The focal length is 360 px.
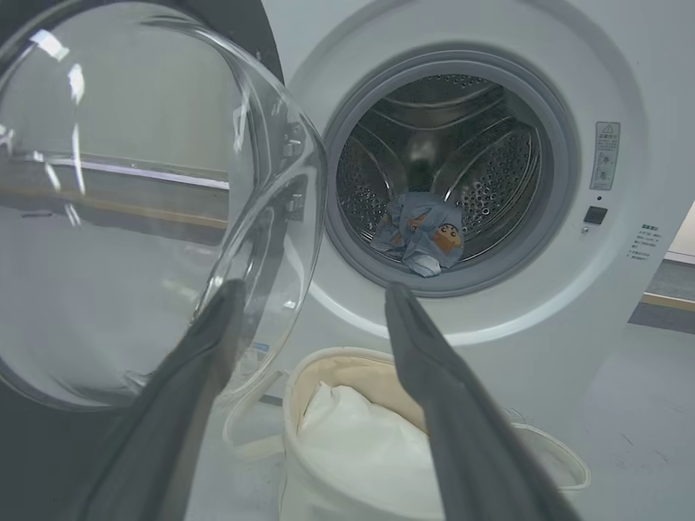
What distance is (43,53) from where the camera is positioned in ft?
0.529

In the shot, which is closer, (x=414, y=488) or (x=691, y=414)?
(x=414, y=488)

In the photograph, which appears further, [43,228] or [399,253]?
[399,253]

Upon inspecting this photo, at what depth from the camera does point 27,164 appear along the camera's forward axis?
16.8 cm

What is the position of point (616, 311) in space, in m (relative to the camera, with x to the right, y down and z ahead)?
(0.381, 0.072, 0.521)

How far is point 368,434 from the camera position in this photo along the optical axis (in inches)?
23.16

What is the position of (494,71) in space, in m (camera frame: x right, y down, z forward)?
(0.174, -0.224, 0.422)

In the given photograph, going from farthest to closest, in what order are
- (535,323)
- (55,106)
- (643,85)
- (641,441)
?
1. (641,441)
2. (535,323)
3. (643,85)
4. (55,106)

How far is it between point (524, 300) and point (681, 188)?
23.5 cm

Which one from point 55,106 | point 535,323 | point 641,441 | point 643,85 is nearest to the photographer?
point 55,106

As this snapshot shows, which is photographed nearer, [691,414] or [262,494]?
[262,494]

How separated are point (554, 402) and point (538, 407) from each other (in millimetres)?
28

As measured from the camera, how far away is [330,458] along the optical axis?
0.551 meters

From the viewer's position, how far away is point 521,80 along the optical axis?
0.421 m

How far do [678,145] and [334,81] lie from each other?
41.5cm

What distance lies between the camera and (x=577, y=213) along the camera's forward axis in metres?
0.487

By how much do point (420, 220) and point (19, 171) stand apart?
1.785 ft

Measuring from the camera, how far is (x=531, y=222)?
1.692 ft

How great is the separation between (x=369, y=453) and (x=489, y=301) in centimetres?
30.5

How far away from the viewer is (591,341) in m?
0.548

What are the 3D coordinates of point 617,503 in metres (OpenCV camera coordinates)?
(0.486, 0.440, 0.653)

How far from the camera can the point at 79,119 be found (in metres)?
0.191

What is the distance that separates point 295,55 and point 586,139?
0.372 meters
